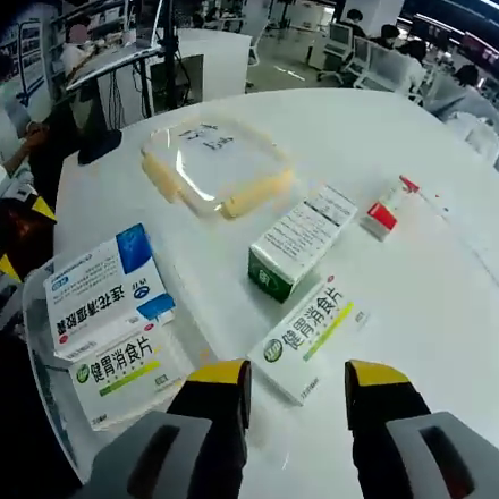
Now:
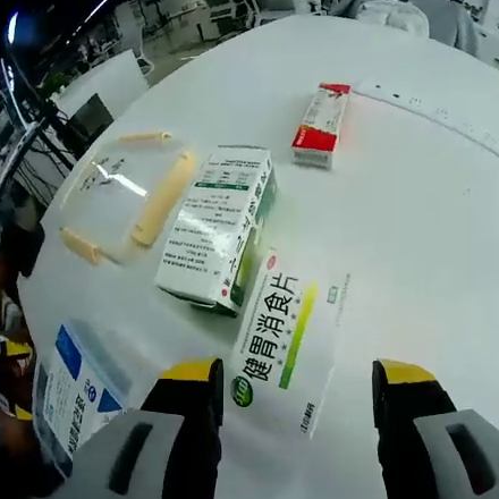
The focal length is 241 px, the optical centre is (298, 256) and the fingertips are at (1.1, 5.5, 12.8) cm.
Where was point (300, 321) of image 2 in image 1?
[334, 322]
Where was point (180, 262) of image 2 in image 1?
[278, 245]
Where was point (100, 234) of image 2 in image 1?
[189, 182]
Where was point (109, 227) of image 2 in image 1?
[200, 182]
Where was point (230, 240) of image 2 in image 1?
[318, 251]
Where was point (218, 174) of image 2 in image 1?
[321, 204]
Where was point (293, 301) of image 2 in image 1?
[335, 308]
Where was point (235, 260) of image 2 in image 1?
[312, 265]
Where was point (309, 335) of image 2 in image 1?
[336, 333]
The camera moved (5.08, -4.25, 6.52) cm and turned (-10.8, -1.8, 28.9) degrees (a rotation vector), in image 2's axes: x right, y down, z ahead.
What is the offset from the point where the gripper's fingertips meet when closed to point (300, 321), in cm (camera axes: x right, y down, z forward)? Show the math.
Match in image 1: (334, 322)
Lens distortion: small
With the camera's turn undone = (334, 322) rotated by (10.8, 1.8, -28.9) degrees = (356, 250)
Shift in y = 250 − 321 = -71 px
Pixels from centre = 250 − 256 = -6 px
Depth = (focal length × move down − pixels from centre × move ahead) ÷ shift = (241 × (-4.25) − (-6) × 6.52) ÷ (-71) = (-1024.25 − (-39.12)) ÷ (-71) = -985.13 ÷ (-71) = 13.9 cm
Right of the camera = (x − centre x) × depth ÷ focal length = (300 − 298) × 13.9 ÷ 241 = 0.1 cm
Down from the camera = (y − centre y) × depth ÷ focal length = (321 − 256) × 13.9 ÷ 241 = 3.7 cm
Offset = (right, down, depth) − fingertips = (0.1, 3.7, 13.9) − (1.1, 5.5, 12.8) = (-1.0, -1.8, 1.1) cm
Between the fingers? maybe
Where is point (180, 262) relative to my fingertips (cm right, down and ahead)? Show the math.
Match in image 1: (278, 245)
Lens distortion: too large to triangulate
Depth by eye ≈ 13.8 cm
Right of the camera ≈ -7.4 cm
Down from the camera ≈ 0.4 cm
Offset = (right, down, depth) − fingertips = (-7.4, 0.4, 13.8) − (1.1, 5.5, 12.8) = (-8.5, -5.1, 1.0) cm
Between the fingers? no
